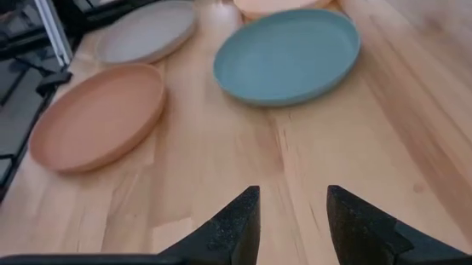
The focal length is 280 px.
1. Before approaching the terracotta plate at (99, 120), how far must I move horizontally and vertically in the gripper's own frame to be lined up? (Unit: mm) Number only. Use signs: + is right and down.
(-242, 39)
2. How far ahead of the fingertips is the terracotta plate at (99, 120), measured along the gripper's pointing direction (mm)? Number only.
263
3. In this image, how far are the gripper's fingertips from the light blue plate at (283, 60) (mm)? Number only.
279
